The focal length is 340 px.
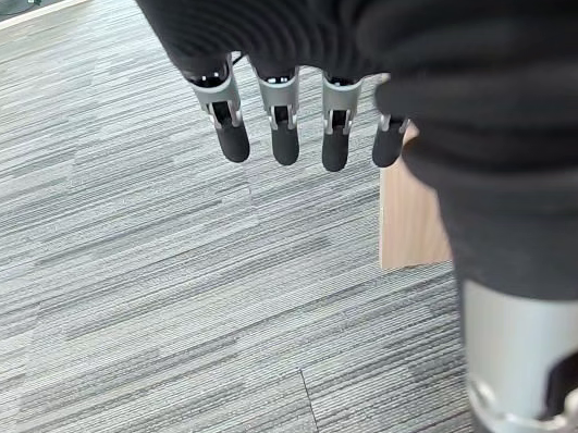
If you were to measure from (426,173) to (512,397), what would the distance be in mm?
52

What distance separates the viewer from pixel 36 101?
108.3 centimetres

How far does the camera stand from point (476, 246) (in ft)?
0.207

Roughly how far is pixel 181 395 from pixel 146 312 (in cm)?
14.7

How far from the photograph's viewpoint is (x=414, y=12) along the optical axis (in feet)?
0.172

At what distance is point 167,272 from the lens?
57.2 cm

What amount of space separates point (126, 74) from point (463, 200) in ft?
4.114

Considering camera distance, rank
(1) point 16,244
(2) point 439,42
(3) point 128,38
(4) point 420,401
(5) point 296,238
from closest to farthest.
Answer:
(2) point 439,42
(4) point 420,401
(5) point 296,238
(1) point 16,244
(3) point 128,38

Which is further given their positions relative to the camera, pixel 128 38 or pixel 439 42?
pixel 128 38

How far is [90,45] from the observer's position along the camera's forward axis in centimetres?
131.1

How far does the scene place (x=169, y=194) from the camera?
0.714 meters

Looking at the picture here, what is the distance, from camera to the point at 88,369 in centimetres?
48.5

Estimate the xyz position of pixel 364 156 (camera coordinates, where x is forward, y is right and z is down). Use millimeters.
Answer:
(688, 151, -120)

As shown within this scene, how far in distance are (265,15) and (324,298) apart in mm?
449

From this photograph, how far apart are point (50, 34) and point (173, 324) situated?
1.555 meters

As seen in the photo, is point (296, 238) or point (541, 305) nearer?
point (541, 305)

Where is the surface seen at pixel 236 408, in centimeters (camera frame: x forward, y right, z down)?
(41.7, -6.5, 24.2)

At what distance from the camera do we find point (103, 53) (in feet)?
4.060

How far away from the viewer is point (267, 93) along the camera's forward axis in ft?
0.471

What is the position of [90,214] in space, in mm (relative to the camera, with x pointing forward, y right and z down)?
(711, -407, -2)

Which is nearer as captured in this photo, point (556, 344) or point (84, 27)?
point (556, 344)

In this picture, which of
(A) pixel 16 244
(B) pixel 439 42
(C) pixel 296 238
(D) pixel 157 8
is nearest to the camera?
(B) pixel 439 42

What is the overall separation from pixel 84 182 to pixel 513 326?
2.933 feet
